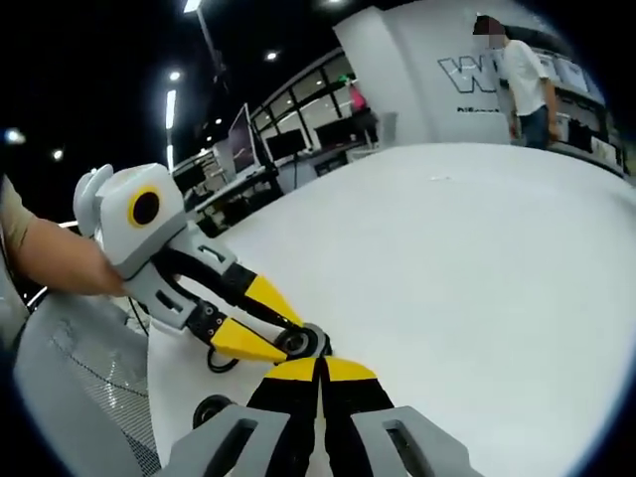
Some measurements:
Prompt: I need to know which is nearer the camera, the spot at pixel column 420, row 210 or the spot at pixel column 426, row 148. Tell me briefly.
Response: The spot at pixel column 420, row 210 is the nearer one.

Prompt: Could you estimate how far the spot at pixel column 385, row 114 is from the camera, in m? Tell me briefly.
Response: Roughly 1.713 m from the viewpoint.

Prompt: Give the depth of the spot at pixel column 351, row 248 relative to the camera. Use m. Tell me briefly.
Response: Roughly 0.254 m from the viewpoint.

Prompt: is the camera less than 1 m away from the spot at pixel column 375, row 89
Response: no

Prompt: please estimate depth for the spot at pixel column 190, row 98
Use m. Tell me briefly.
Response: Looks like 2.099 m.

